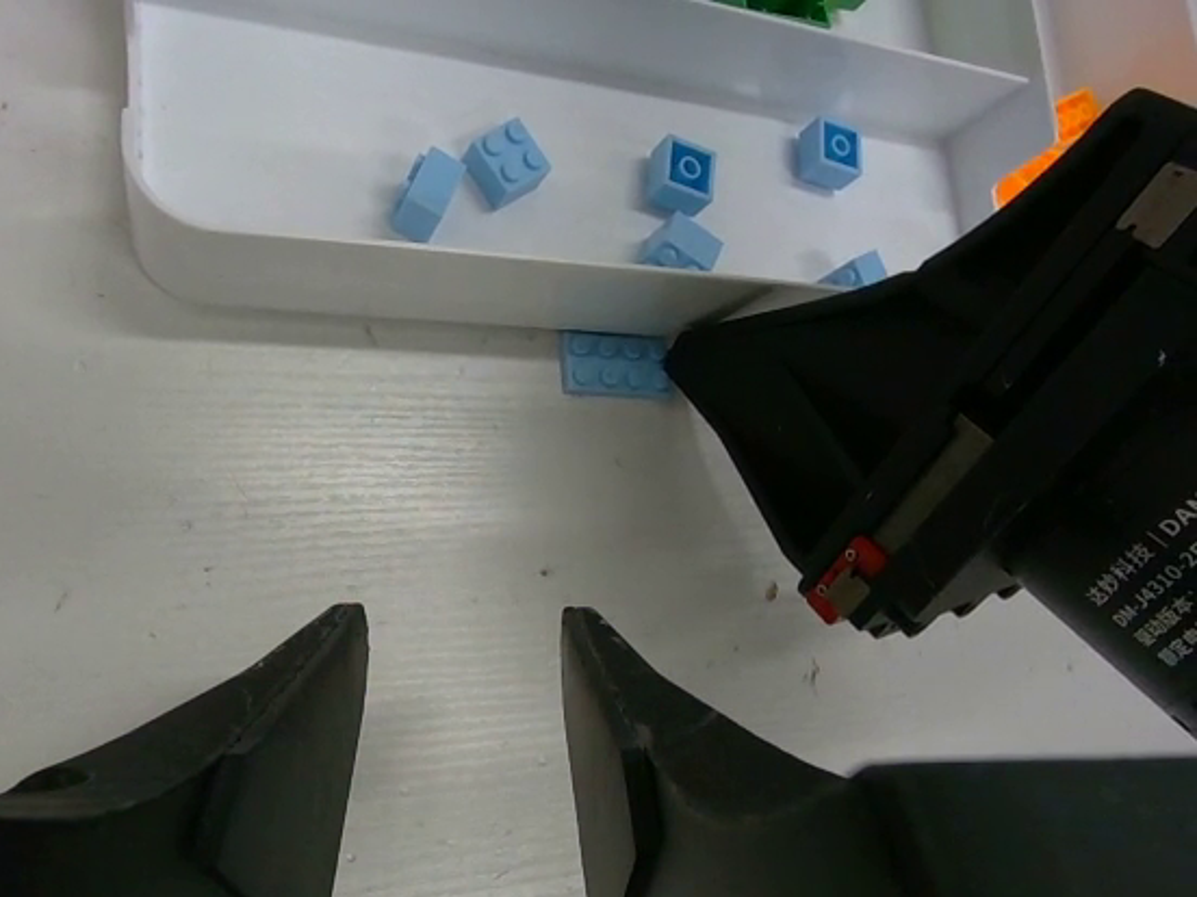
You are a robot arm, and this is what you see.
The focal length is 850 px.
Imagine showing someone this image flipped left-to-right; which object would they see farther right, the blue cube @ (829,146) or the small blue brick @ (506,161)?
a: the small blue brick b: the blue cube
a
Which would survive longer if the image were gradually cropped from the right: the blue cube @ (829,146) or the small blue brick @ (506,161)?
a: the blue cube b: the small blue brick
b
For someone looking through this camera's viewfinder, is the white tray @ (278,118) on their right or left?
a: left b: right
a
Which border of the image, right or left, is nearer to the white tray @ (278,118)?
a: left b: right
a
